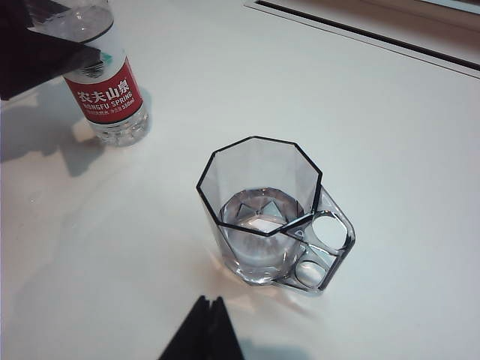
<question>How far must I push the gripper forward so the fingertips line up with the bottle?</question>
<answer>24 cm</answer>
<question>The gripper must shift which way to line up with the bottle, left or right?</question>
<answer>left</answer>
<question>fingertips to the mug under 11 cm?</question>
<answer>no</answer>
